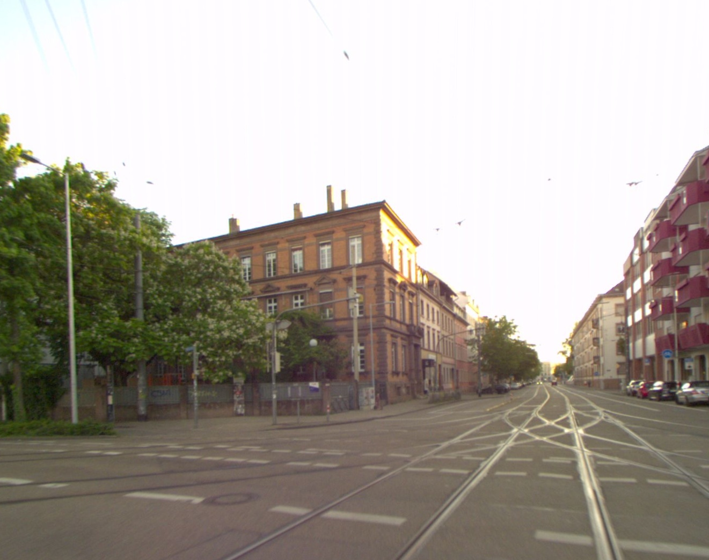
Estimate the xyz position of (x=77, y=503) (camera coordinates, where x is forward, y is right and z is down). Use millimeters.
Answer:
(7083, -4278, 3421)

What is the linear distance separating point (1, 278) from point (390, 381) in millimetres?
25266

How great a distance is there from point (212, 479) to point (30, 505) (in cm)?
281

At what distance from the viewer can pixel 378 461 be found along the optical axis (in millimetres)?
10108

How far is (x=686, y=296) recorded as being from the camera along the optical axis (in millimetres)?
30116

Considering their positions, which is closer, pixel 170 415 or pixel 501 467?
pixel 501 467

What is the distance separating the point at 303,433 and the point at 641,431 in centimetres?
1139

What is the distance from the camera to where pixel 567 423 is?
1751 centimetres

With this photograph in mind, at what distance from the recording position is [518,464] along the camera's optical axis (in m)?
9.21

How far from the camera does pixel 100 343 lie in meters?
21.6

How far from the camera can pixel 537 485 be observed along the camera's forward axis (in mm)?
7262

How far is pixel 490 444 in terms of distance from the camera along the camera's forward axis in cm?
1226

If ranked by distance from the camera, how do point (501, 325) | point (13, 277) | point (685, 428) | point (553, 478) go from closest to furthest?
point (553, 478)
point (685, 428)
point (13, 277)
point (501, 325)

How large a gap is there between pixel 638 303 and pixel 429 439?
51878 mm

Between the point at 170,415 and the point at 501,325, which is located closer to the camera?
the point at 170,415

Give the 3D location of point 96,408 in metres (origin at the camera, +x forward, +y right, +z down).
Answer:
(23.37, -12.55, 6.29)

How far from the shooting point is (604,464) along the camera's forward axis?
895cm

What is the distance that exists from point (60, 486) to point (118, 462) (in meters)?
2.75

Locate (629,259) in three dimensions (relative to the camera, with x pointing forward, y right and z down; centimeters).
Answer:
(5910, 3279, -210)

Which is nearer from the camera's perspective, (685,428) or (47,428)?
(685,428)

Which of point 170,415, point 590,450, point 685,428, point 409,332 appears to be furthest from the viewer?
point 409,332

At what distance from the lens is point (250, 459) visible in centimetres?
1077

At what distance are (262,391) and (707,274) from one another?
2621 cm
